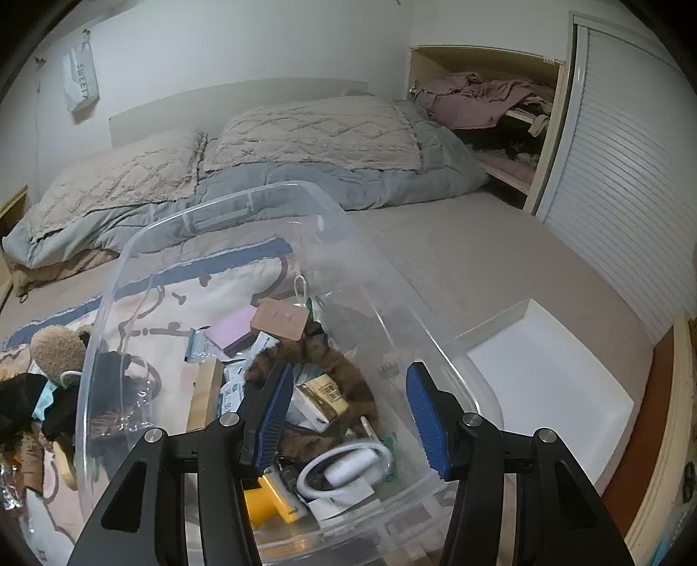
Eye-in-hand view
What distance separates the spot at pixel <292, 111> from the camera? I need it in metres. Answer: ~0.711 m
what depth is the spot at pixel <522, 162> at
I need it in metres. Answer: ~0.821 m
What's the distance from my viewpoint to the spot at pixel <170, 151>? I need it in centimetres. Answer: ~55.7 cm
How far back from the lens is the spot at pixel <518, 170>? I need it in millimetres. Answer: ~807 mm
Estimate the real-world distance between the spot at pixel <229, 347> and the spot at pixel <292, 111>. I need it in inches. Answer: ~30.7 in
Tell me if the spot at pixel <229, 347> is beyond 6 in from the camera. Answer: Yes
